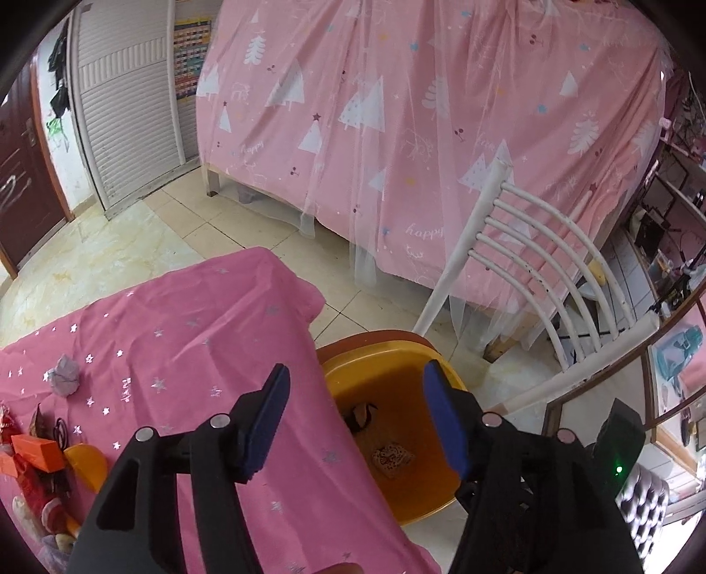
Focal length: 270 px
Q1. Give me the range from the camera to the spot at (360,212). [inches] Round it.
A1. 40

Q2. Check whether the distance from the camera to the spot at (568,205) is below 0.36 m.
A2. no

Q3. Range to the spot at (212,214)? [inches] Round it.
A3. 57

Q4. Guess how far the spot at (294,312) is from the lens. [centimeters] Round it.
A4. 25

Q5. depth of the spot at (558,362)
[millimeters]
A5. 1168

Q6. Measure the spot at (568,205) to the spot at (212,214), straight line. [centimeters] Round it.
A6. 179

